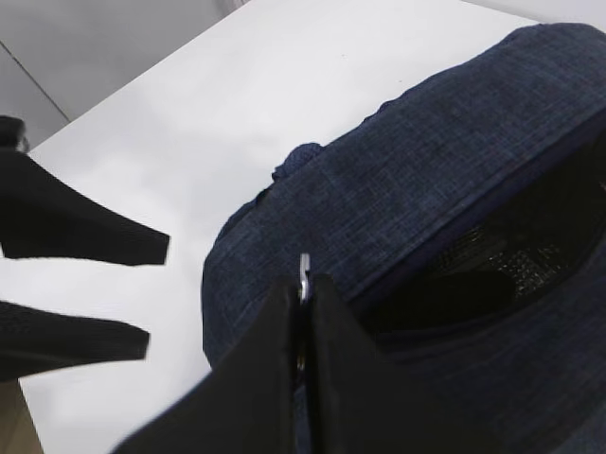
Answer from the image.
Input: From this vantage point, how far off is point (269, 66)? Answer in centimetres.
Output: 61.2 centimeters.
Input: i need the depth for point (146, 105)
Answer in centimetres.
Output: 63.7 centimeters.
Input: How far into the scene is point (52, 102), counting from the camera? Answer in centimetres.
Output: 100.7 centimeters.
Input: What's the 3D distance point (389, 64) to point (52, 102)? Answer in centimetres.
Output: 79.4 centimeters.
